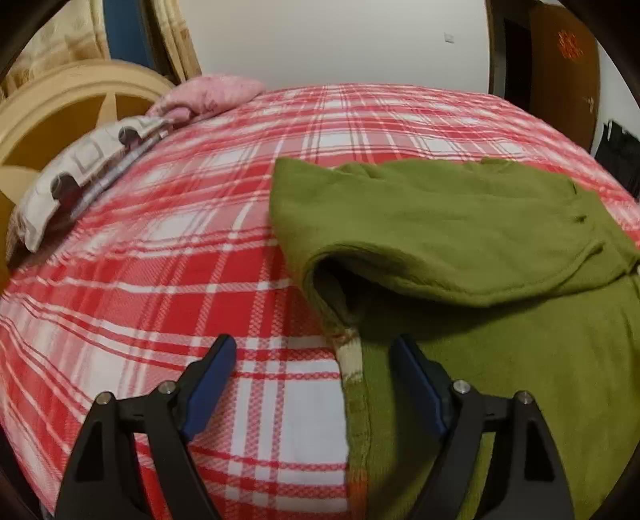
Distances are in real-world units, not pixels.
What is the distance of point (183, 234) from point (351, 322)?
18.5 cm

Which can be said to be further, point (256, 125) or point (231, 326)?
point (256, 125)

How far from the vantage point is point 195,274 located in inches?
6.91

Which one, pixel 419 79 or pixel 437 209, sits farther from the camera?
pixel 419 79

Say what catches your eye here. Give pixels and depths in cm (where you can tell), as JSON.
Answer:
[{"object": "red plaid bedspread", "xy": [180, 260], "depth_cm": 18.9}, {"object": "brown door", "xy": [560, 60]}, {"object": "pink pillow", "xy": [208, 94], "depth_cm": 68.2}, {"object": "pale patterned hem strip", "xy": [352, 360], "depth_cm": 11.1}, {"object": "green knit sweater", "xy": [460, 224], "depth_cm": 14.6}, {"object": "grey patterned cloth", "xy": [80, 172]}]

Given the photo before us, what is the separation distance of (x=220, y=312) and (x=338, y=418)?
9.7 cm

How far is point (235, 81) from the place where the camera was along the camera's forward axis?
2.829 feet

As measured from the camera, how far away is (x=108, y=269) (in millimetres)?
194

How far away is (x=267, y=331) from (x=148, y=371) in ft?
0.287

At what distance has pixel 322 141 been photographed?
1.053 ft

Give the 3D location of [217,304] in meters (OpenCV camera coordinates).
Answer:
(-0.064, 0.022, 0.154)

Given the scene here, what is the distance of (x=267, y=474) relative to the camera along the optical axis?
0.269ft

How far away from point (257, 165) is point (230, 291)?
0.692 ft

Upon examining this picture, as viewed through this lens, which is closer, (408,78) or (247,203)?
(247,203)

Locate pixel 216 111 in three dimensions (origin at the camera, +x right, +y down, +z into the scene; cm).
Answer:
(-35.1, -58.4, 70.1)

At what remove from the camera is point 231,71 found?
1190 millimetres

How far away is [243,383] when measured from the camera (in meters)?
0.115

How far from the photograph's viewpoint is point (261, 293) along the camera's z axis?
0.509 ft
